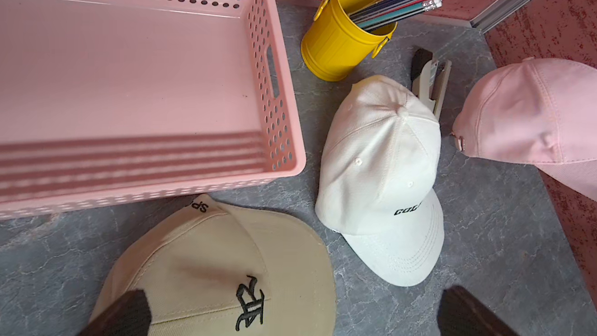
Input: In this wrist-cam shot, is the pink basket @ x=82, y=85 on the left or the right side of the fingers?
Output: Left, I think.
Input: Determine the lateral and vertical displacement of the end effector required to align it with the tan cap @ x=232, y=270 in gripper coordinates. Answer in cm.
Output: Aligning the claw with the tan cap @ x=232, y=270 in the gripper frame takes 5.7 cm left and 15.0 cm down.
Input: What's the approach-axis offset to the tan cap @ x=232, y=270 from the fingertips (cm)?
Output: 13.6 cm along the approach axis.
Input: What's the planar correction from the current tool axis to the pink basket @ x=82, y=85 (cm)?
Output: Move the gripper 23.3 cm left and 2.3 cm down.
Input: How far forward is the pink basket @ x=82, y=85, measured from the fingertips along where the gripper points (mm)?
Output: It's 258 mm.
